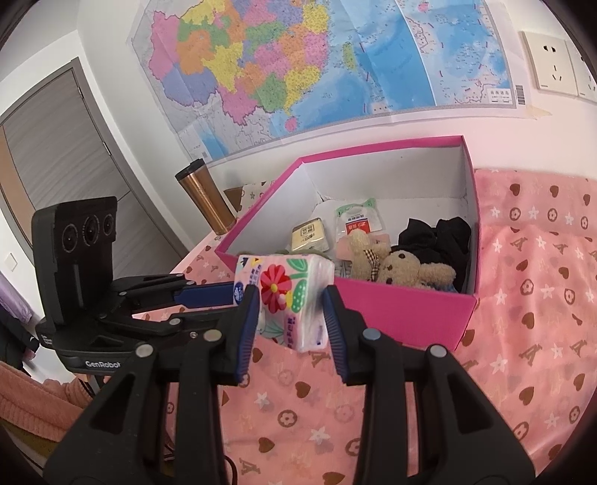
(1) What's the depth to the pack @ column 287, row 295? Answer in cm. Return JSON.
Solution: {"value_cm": 11.6}
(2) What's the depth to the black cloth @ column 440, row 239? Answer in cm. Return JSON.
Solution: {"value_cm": 20.5}
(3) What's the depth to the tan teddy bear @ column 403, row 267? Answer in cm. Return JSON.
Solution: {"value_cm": 18.0}
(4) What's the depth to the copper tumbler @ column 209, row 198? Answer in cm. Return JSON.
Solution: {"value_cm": 52.7}
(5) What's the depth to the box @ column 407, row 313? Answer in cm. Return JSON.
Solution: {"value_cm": 14.9}
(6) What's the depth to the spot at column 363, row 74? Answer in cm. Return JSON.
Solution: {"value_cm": 26.7}
